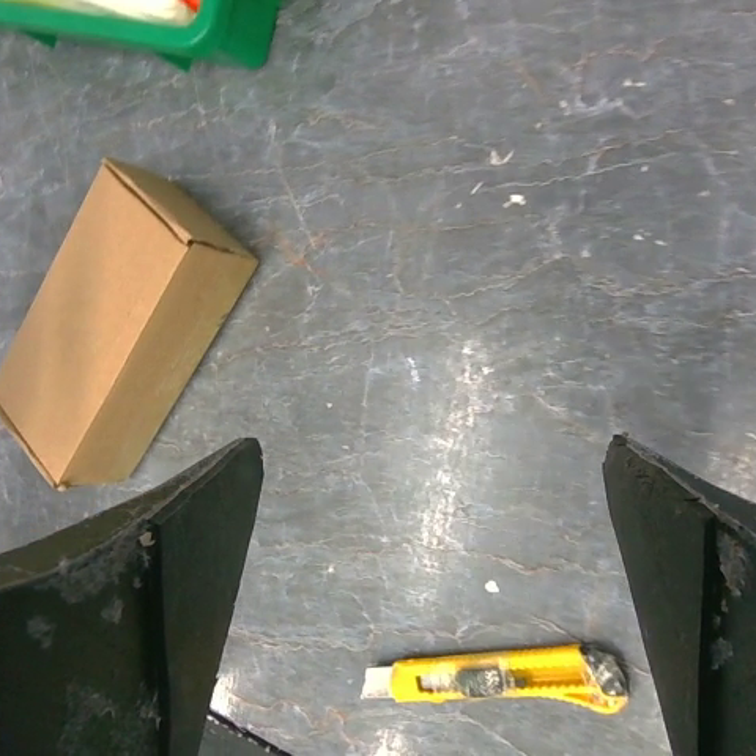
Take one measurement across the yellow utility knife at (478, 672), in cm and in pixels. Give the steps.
Real span: about 13.5 cm
Opposite edges: (378, 666), (625, 681)
Span in the image = sqrt((625 - 378)^2 + (681 - 666)^2) = 247 px
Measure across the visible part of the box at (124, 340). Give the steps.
Real span: about 10.5 cm
Opposite edges: (38, 293), (190, 377)
Span in the image = sqrt((190 - 38)^2 + (377 - 293)^2) = 174 px
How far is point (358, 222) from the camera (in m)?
0.350
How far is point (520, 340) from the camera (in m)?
0.318
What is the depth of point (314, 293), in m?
0.362
